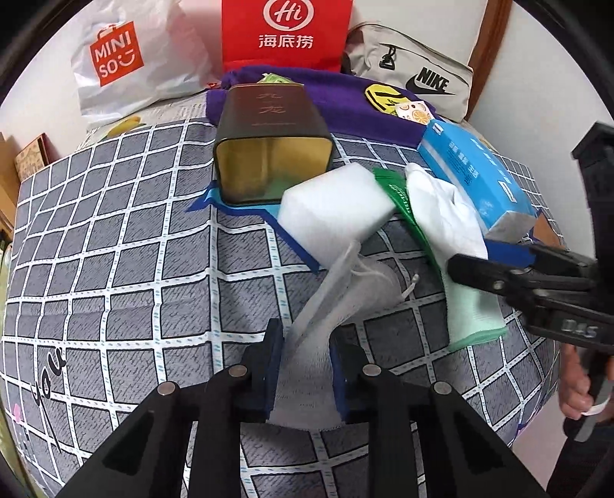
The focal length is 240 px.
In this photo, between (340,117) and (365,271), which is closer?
(365,271)

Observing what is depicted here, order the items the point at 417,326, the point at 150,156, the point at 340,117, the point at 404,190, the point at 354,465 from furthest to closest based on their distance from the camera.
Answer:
the point at 340,117
the point at 150,156
the point at 404,190
the point at 417,326
the point at 354,465

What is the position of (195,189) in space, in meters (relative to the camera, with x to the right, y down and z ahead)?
(-0.090, -0.065, 0.176)

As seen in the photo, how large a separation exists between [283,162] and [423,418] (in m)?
0.160

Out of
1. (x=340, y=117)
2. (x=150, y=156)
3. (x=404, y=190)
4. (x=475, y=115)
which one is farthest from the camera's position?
(x=475, y=115)

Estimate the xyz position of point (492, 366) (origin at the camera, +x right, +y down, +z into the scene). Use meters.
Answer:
(0.152, 0.080, 0.130)

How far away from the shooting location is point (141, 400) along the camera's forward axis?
0.312ft

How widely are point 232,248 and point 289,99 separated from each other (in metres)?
0.133

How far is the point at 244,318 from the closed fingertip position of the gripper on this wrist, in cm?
3.4

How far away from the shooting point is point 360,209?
0.140 metres

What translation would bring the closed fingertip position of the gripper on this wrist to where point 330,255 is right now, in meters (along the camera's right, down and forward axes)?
(0.016, -0.041, 0.009)

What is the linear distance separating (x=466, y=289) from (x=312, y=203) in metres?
0.118

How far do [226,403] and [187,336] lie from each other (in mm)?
67

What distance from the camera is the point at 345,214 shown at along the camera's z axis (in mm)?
135

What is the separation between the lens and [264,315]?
0.133m

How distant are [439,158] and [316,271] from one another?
0.694 ft

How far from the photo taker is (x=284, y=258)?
0.503 ft

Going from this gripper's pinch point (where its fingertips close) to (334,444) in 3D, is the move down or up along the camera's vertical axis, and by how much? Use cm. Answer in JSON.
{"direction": "down", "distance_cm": 5.9}

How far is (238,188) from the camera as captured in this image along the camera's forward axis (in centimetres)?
16.2

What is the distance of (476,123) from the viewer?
52.2cm

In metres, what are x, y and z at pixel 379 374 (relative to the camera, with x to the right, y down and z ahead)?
(0.028, 0.039, 0.076)

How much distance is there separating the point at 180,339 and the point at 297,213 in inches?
3.92

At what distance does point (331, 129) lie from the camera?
24.1 centimetres

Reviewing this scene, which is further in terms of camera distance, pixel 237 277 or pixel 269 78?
pixel 269 78

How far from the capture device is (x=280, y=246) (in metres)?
0.158

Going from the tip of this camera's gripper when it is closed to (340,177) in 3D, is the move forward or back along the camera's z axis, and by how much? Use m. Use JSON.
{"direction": "forward", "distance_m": 0.021}

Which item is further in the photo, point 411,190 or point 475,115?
point 475,115
